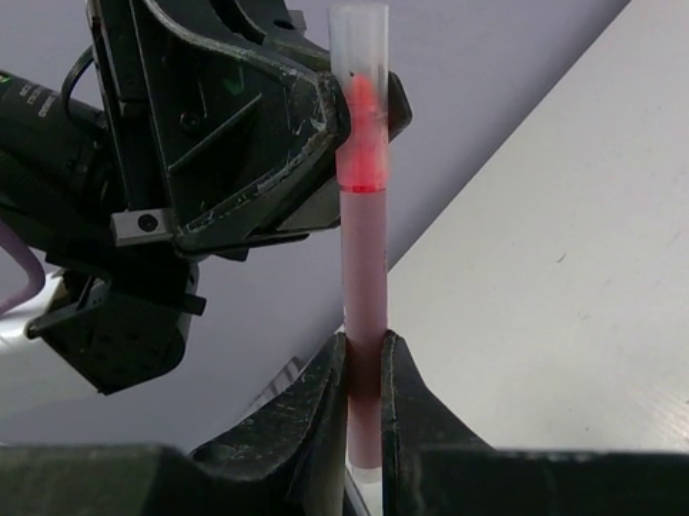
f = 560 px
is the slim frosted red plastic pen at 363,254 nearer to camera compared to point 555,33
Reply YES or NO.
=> YES
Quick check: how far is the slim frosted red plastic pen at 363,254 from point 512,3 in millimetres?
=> ~680 mm
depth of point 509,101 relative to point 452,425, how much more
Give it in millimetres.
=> ~656 mm
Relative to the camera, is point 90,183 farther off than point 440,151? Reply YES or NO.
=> NO
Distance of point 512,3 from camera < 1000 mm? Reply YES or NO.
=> YES
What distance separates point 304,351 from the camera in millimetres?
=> ~779 mm
